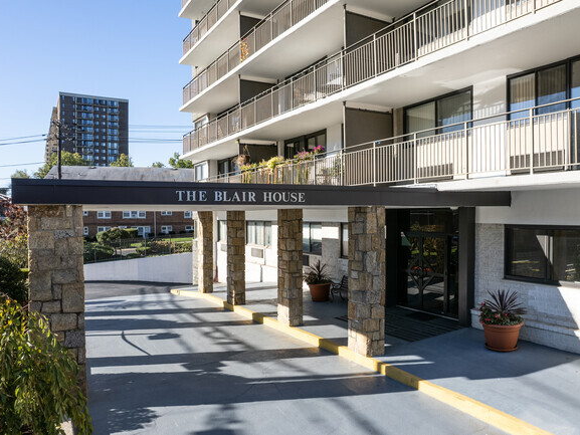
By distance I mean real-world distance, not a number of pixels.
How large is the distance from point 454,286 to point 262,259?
11.1 m

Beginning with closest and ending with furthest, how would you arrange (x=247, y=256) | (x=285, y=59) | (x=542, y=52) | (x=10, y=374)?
(x=10, y=374) → (x=542, y=52) → (x=285, y=59) → (x=247, y=256)

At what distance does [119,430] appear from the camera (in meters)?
6.28

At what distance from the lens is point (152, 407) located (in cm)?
707

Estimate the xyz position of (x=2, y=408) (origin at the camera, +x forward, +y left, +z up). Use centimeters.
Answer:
(341, 237, -158)

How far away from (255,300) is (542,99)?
444 inches

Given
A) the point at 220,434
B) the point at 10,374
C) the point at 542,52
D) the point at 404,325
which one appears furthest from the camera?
the point at 404,325

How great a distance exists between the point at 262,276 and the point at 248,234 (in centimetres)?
325

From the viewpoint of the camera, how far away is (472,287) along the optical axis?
10.9 metres

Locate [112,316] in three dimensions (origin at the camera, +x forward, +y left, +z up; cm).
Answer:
(1451, 627, -351)

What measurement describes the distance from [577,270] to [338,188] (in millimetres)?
5792

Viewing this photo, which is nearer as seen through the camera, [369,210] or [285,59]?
[369,210]

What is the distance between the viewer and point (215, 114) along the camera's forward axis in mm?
25845

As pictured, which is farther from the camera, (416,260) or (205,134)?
(205,134)

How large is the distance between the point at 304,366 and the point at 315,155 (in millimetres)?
6872

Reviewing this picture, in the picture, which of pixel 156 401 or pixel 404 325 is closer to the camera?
pixel 156 401

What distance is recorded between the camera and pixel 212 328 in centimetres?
1244

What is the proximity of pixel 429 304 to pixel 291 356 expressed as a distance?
5.24m

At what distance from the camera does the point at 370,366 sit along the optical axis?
28.5ft

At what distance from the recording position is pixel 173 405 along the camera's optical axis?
713cm

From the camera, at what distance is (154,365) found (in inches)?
364

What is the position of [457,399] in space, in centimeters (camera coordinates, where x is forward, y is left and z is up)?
(677, -280, -304)

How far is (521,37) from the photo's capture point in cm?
832
